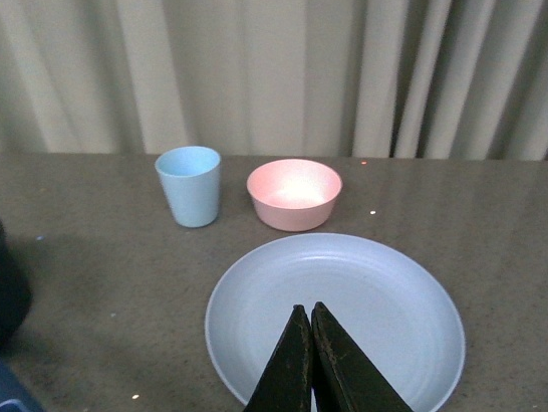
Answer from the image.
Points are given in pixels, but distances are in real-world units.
Please compute the straight-line distance between the spot at pixel (304, 32) and the spot at pixel (84, 329). A rough figure will do. Don't use digits. -> Forty-five centimetres.
How far away from the viewer does the spot at pixel (70, 228) sit? A rough figure will do. Don't use digits. -> Fifty-one centimetres.
What's the distance to the spot at pixel (26, 58) from the camera position? A rough figure will do. Don't use digits. -> Sixty centimetres.
